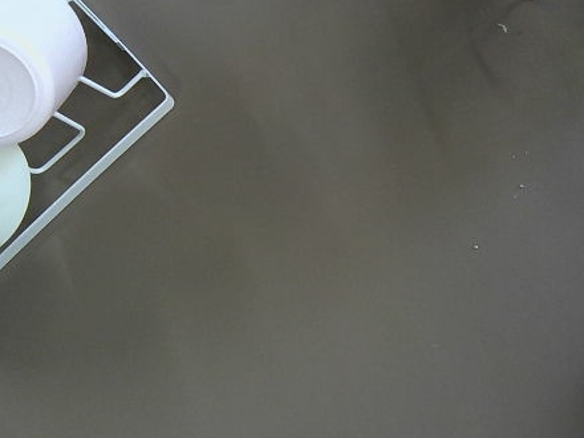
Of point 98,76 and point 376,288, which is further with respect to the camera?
point 98,76

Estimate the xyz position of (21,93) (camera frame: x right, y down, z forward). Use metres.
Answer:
(-0.118, -0.055, 0.272)

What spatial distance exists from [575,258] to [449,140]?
108 mm

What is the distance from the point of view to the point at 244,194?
0.408 metres

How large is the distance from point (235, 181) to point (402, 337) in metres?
0.148

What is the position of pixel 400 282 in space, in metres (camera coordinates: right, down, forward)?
(0.069, 0.040, 0.391)

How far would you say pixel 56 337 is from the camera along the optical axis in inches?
16.21

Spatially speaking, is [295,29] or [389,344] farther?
[295,29]

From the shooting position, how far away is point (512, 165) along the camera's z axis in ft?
1.285

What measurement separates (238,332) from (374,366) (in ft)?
0.294

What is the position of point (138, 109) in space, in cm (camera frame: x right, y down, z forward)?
(-10.4, -7.4, 42.1)

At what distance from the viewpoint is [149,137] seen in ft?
1.377

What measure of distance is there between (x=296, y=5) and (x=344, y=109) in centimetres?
8.0

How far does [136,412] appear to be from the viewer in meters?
0.401

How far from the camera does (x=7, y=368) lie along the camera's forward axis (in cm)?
41.3

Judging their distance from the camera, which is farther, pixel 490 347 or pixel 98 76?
pixel 98 76

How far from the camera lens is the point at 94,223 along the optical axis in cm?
41.7

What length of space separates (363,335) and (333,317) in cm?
2.1

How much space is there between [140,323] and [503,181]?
252 millimetres

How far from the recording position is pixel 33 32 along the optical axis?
0.280 meters

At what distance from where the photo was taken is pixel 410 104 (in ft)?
1.322
